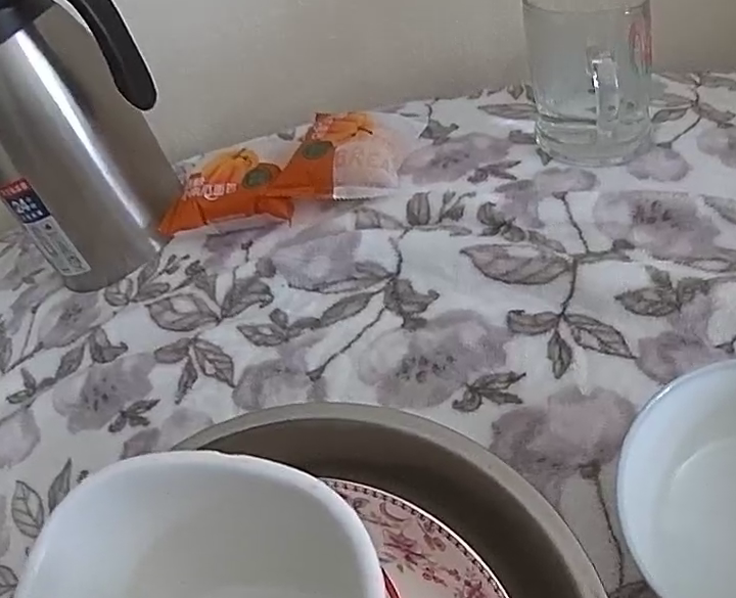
Q1. Need depth of the point at (447,196) from the camera. (Unit: meters) Answer in JSON.
A1. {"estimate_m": 0.400}

Q2. Need depth of the point at (372,55) from the camera. (Unit: meters) Answer in JSON.
A2. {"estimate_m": 0.536}

Q3. Need depth of the point at (9,309) from the camera. (Unit: meters) Answer in JSON.
A3. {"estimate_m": 0.515}

Q4. Need depth of the point at (467,499) from the camera. (Unit: meters) Answer in JSON.
A4. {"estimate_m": 0.208}

Q5. Need depth of the point at (411,464) from the camera. (Unit: meters) Answer in JSON.
A5. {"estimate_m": 0.224}

Q6. Need depth of the point at (153,143) from the camera. (Unit: meters) Answer in JSON.
A6. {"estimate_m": 0.478}

Q7. I'd like the distance from the camera to the point at (450,290). (Unit: meters) Answer in JSON.
A7. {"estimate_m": 0.354}

